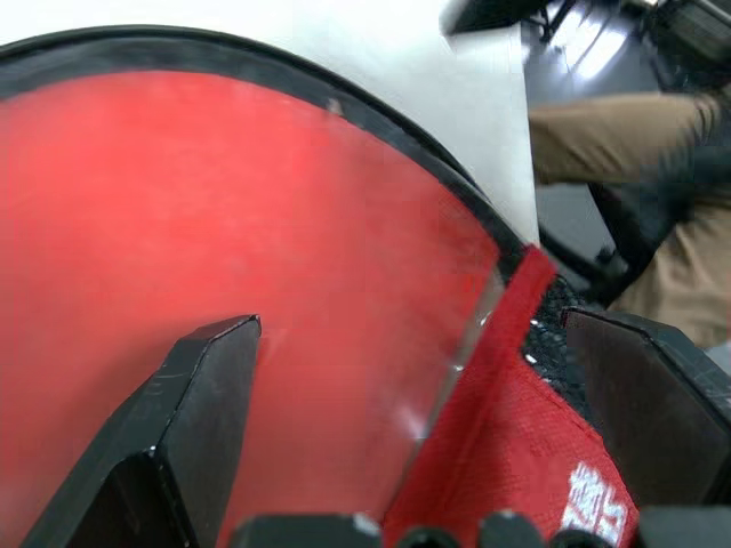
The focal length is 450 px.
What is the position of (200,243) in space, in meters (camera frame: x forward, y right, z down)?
(0.118, -0.044, -0.010)

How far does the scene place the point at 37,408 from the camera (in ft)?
0.284

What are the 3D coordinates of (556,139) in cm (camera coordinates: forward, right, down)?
(72.3, 31.6, -23.5)

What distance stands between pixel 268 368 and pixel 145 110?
8.9 cm

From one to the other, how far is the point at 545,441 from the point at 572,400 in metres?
0.016

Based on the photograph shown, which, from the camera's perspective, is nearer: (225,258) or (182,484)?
(182,484)

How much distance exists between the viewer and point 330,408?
106 mm

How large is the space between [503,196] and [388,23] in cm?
12.4

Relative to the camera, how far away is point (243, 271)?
11.8 cm

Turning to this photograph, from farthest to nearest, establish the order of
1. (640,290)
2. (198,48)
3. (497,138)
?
(640,290) > (497,138) > (198,48)

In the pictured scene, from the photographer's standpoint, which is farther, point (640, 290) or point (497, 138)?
point (640, 290)

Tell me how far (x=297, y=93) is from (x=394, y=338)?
9.5 centimetres

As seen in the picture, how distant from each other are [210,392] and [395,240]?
8.1 centimetres

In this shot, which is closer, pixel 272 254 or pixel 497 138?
pixel 272 254

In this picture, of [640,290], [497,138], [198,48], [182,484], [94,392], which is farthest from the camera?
[640,290]

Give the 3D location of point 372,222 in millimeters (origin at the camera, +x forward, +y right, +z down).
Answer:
(140, 2, -19)

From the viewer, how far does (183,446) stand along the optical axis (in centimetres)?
6.3

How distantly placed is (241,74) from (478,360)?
0.404ft

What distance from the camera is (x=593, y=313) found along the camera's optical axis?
100 mm

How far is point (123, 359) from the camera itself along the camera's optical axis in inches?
3.66

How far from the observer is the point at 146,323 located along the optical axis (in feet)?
0.329

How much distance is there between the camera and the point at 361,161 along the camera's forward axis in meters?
0.150

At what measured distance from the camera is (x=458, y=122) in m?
0.209
